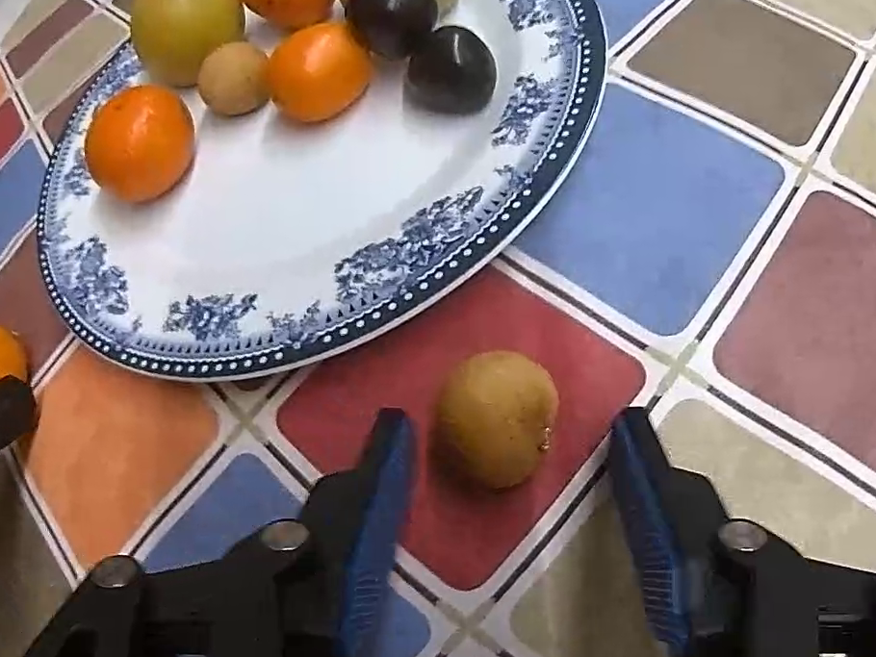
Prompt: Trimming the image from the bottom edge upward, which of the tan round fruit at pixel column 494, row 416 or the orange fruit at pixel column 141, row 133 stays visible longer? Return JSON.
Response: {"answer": "the orange fruit"}

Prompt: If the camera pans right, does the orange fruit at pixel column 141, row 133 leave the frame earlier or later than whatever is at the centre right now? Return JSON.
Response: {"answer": "earlier"}

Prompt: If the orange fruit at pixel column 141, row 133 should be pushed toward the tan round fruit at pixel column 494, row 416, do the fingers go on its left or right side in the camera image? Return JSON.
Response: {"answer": "left"}

